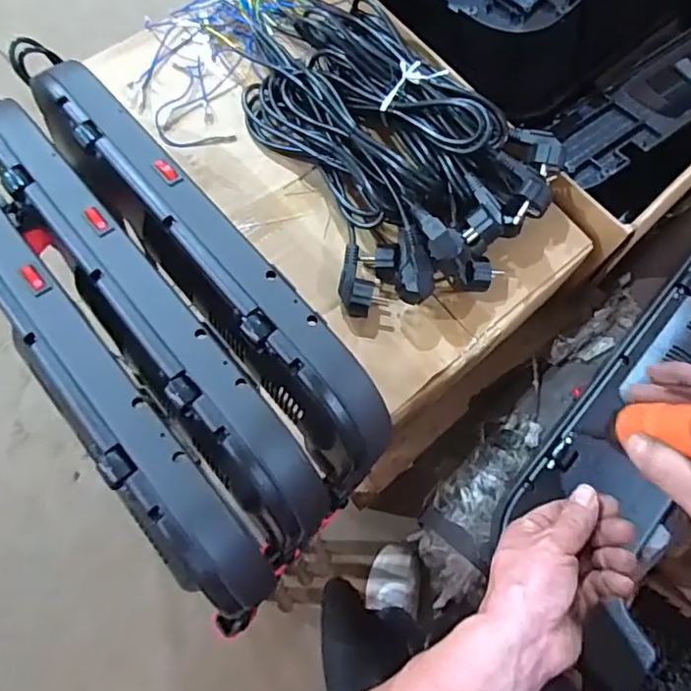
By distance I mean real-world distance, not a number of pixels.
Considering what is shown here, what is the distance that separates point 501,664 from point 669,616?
1.314ft

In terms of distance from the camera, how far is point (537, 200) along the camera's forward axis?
510 millimetres

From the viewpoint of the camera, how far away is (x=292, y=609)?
1403 mm

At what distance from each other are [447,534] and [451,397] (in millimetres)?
210

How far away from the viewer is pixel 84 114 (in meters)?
0.50

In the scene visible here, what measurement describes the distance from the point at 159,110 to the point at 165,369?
0.35m

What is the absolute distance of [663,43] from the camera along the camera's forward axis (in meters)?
0.72

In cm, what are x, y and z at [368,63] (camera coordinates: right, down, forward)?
(2.4, -30.1, 56.6)

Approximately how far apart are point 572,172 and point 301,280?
13.82 inches

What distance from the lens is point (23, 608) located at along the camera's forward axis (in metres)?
1.52

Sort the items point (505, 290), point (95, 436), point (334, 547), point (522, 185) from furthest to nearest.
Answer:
point (334, 547) → point (505, 290) → point (522, 185) → point (95, 436)

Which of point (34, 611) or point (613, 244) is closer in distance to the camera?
point (613, 244)

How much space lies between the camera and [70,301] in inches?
18.25

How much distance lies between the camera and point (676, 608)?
70.7cm

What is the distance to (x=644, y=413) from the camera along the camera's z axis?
417 millimetres

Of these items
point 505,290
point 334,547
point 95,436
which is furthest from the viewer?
point 334,547

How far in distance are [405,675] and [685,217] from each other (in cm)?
58.4

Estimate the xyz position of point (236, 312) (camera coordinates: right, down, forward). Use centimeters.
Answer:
(-8.3, -2.9, 45.3)

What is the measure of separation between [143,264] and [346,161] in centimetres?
22.9

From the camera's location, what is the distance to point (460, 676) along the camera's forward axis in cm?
43.1

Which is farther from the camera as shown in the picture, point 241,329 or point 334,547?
point 334,547

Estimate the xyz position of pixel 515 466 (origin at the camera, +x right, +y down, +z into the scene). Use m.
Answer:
(0.173, 0.116, 0.592)

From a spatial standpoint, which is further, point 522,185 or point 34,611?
point 34,611
